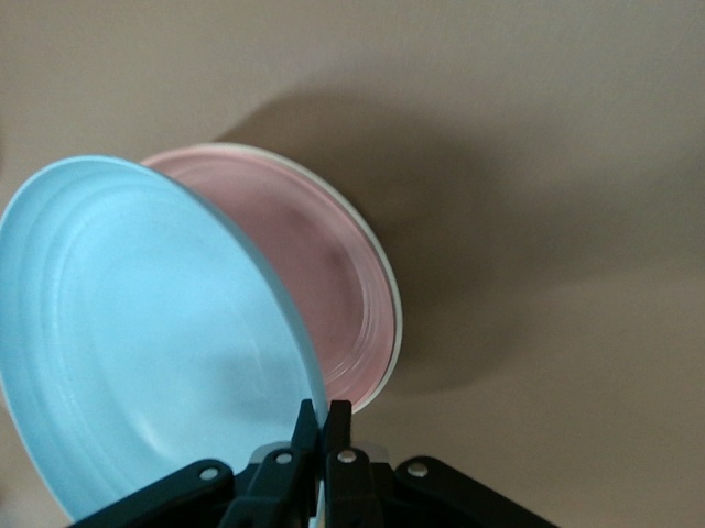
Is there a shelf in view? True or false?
False.
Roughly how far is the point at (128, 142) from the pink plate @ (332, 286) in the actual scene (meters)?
~0.162 m.
